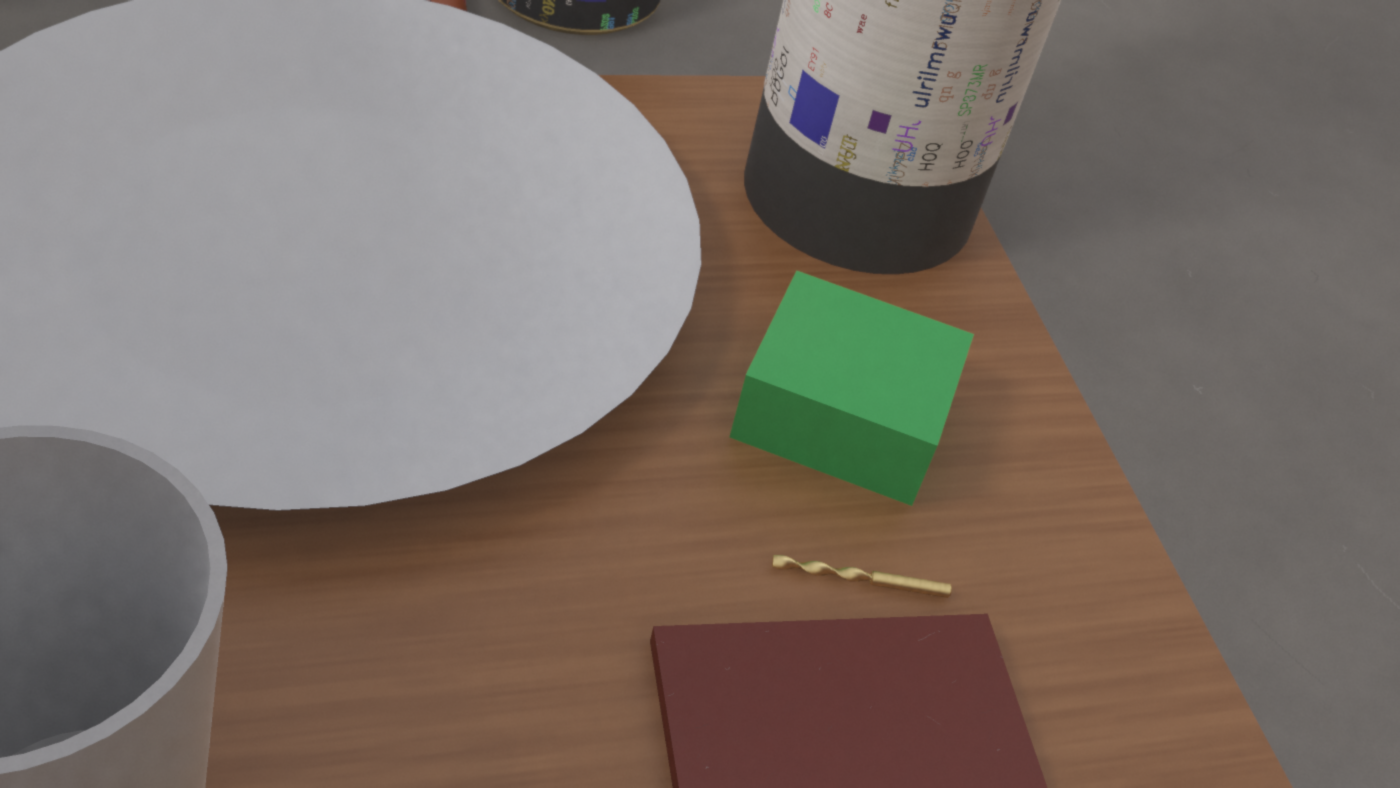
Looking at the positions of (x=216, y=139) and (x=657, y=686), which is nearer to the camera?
(x=657, y=686)

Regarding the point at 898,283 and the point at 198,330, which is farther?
the point at 898,283

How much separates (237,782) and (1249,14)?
58.0 centimetres

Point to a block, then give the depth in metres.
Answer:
[851, 387], 0.436 metres

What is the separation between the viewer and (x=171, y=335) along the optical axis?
17.26 inches

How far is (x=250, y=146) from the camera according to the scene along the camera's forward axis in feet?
1.655

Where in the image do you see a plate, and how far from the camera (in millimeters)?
(328, 244), 477 millimeters

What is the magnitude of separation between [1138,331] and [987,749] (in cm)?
19.9

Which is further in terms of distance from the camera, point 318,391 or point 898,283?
point 898,283

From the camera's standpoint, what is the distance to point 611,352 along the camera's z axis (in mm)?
446

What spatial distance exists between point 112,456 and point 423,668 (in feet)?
0.374

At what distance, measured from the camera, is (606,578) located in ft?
1.339

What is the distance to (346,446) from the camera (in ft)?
1.345

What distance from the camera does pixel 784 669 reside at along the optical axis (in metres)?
0.388

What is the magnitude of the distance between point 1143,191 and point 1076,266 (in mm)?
64

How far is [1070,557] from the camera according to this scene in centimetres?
44.2

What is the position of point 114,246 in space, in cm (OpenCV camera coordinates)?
(-18.4, -4.6, 46.0)

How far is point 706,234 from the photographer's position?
518 mm

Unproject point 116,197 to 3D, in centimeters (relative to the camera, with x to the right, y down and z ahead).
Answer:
(-19.0, -6.4, 47.6)
